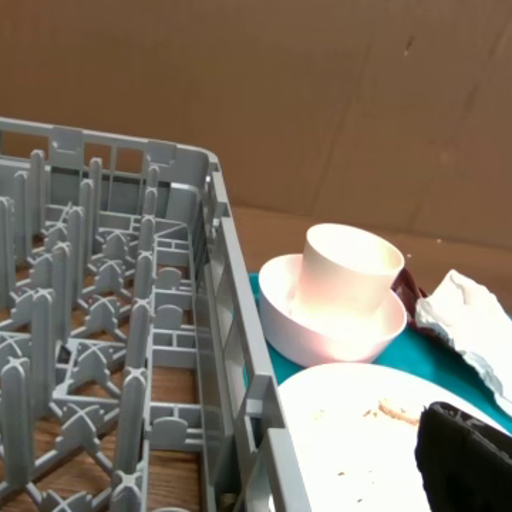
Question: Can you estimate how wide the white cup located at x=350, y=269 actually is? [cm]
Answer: 6.4 cm

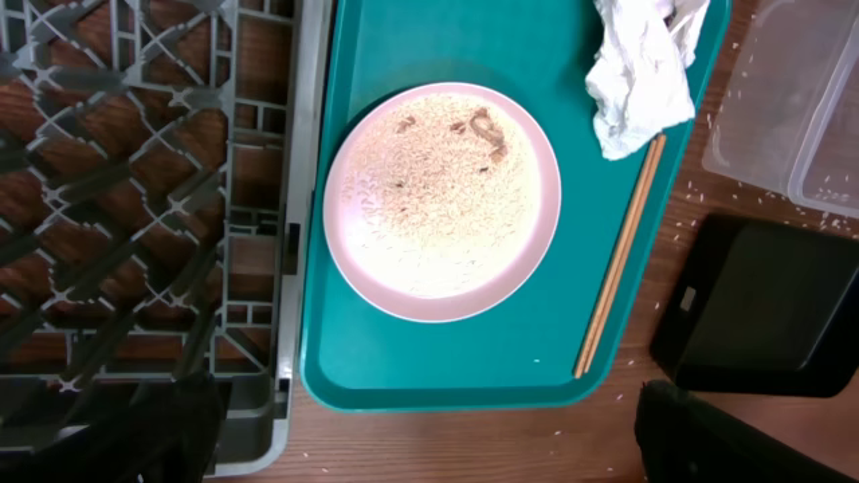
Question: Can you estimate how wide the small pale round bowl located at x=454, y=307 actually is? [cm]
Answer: 18.7 cm

